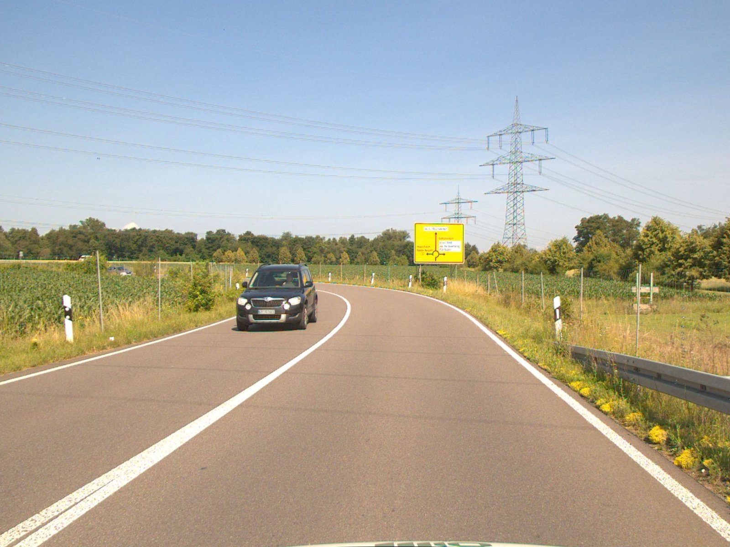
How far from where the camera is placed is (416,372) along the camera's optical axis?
11.0 metres

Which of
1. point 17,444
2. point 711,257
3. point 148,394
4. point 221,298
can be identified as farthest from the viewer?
point 711,257

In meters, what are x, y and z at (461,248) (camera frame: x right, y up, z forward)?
(6.58, 1.64, 49.99)

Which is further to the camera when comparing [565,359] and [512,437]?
[565,359]

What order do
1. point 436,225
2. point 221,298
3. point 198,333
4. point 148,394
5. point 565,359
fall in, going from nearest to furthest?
point 148,394 → point 565,359 → point 198,333 → point 221,298 → point 436,225

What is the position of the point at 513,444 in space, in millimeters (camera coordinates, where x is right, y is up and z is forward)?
(1319, -1445, 6503)

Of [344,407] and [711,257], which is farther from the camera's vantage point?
[711,257]

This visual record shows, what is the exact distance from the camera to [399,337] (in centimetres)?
1632

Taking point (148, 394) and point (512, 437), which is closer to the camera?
point (512, 437)

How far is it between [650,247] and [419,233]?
40.0m

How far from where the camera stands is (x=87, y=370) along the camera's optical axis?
11.5 meters

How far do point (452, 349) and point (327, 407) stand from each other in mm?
6010

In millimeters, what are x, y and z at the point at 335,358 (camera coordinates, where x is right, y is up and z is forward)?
(-510, -1398, 12738)

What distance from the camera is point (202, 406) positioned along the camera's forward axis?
327 inches

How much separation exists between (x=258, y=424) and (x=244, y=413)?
2.00ft

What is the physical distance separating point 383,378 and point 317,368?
1.52 metres

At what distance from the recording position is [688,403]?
7289 mm

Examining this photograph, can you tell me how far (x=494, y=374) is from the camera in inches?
416

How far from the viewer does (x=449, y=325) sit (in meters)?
19.4

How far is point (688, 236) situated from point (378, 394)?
7027 centimetres

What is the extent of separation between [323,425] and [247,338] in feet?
31.9

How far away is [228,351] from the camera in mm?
14159

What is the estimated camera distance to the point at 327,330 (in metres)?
18.5
